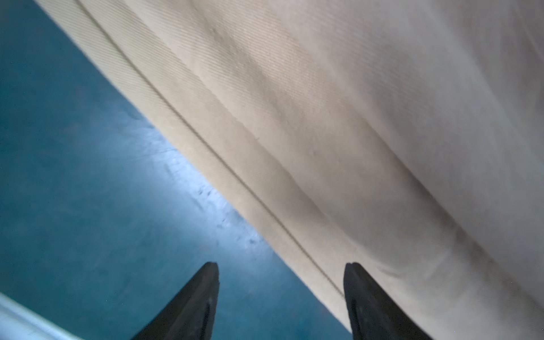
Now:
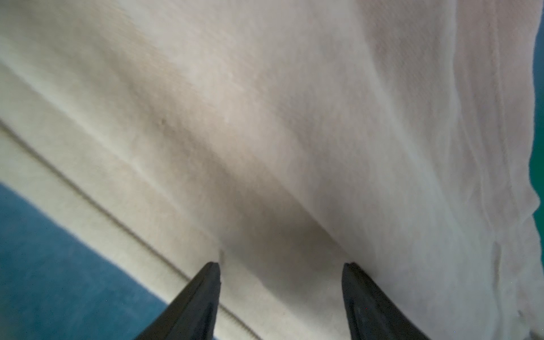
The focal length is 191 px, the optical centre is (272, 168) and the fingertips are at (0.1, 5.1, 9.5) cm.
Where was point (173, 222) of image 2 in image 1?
[224, 127]
